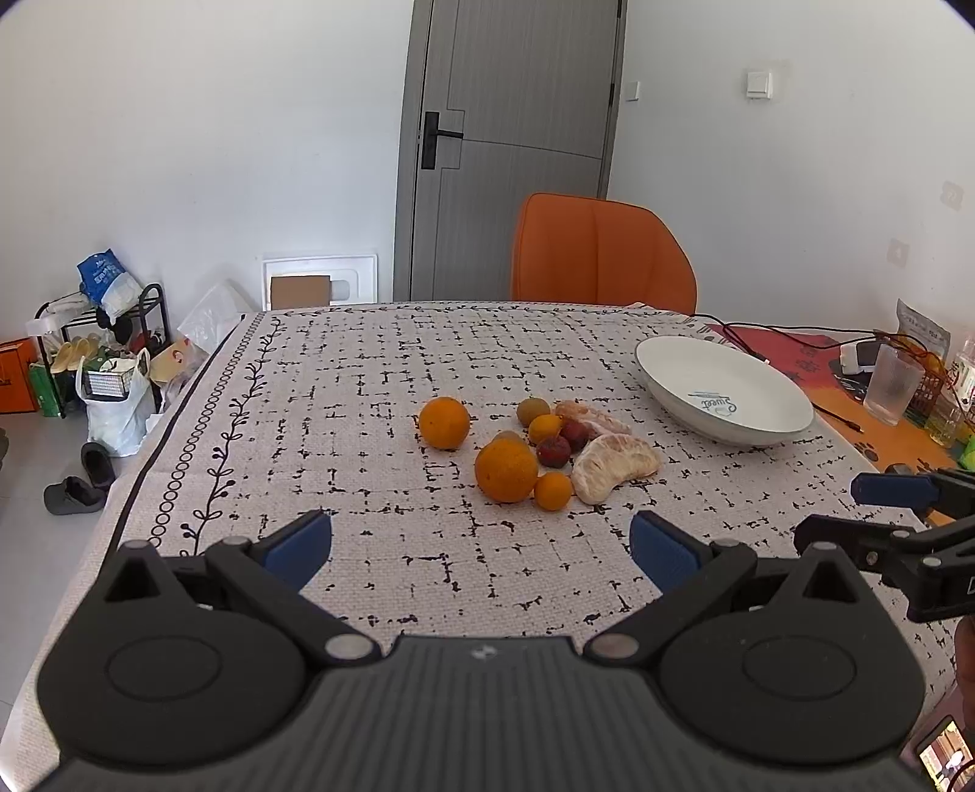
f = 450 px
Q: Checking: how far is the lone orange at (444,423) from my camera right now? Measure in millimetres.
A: 324 millimetres.
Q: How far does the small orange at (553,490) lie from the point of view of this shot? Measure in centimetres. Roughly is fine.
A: 28 centimetres.
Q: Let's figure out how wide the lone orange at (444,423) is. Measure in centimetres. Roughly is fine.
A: 4 centimetres.
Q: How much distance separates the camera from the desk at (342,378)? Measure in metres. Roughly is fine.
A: 0.41 metres.
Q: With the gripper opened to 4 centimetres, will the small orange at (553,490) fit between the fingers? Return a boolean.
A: True
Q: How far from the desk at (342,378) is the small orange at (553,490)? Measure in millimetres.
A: 233 millimetres.
